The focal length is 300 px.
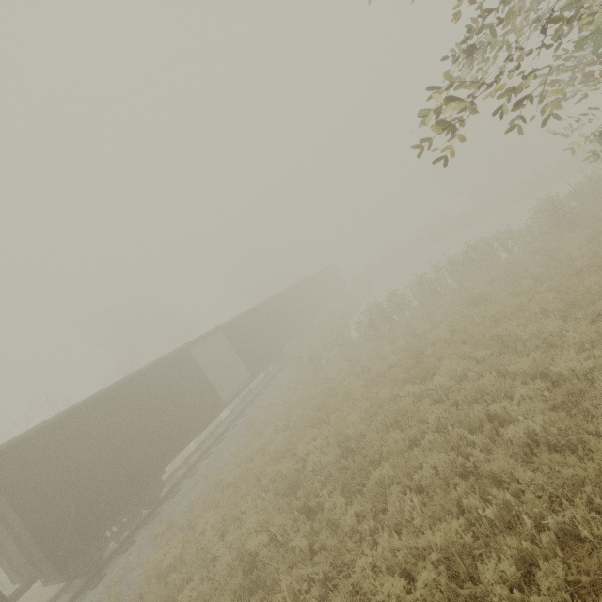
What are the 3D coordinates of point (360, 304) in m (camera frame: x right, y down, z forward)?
(6.44, 0.36, 32.47)

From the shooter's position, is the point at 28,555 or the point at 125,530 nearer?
the point at 28,555

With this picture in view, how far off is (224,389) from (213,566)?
1300cm

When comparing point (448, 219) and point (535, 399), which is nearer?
point (535, 399)

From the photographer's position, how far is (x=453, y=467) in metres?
5.38

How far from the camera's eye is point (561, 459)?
435cm

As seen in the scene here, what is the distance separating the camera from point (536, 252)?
13375mm

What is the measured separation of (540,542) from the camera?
12.6 feet

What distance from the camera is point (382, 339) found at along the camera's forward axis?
15.3 meters

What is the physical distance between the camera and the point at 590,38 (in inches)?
105

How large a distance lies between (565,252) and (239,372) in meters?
19.1

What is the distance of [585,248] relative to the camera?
10.3m

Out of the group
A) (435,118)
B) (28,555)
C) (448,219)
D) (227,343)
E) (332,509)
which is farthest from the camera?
(448,219)

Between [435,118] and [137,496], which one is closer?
[435,118]

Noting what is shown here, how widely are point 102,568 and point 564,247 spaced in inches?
762

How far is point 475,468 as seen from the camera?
18.5 ft

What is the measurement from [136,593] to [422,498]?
8231mm

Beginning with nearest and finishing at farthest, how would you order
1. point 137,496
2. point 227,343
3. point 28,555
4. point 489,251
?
point 28,555 < point 137,496 < point 489,251 < point 227,343

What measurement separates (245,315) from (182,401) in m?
7.84
